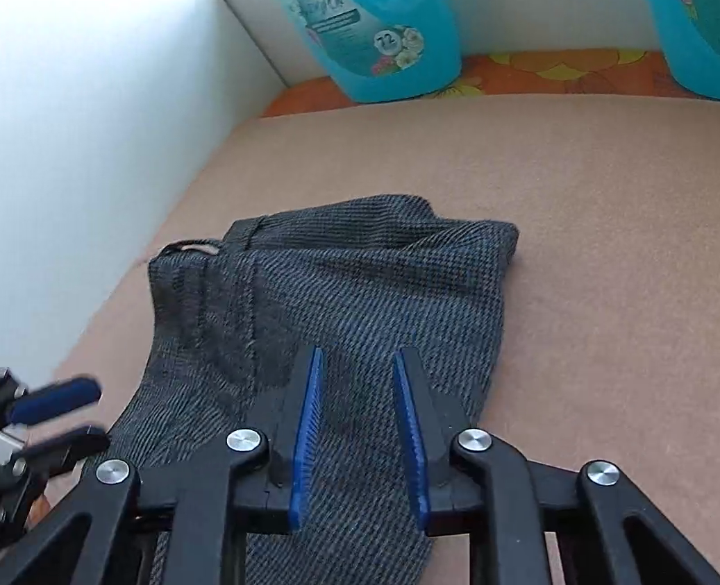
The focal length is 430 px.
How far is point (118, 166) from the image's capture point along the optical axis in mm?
425

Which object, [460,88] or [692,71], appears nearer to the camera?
[692,71]

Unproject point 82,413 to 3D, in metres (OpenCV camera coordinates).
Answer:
(-0.265, 0.125, 0.340)

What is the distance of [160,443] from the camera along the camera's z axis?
0.698 feet

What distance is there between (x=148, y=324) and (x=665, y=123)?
0.460m

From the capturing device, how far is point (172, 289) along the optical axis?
250 millimetres

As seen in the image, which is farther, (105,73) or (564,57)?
(105,73)

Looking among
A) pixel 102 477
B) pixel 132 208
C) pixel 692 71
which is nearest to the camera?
pixel 102 477

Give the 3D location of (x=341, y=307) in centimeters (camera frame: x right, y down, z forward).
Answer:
(-0.9, 0.7, 20.9)

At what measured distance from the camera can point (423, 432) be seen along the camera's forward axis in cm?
8.5

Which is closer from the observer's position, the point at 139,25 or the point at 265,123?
the point at 139,25

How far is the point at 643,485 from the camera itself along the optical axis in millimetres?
138

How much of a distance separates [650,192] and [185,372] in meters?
0.299

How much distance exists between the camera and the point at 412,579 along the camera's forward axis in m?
0.141

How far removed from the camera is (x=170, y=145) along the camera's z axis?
47.0cm

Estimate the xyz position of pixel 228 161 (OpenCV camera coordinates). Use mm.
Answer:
(-160, -158, 487)

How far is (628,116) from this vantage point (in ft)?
0.790

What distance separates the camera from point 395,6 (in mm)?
308

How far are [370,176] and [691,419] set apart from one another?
28.5 centimetres

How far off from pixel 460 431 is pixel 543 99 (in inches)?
11.85

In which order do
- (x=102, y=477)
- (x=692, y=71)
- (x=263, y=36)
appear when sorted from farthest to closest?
(x=263, y=36)
(x=692, y=71)
(x=102, y=477)

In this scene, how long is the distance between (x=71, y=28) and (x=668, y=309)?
22.73 inches

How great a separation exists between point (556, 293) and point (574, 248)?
1.18 inches
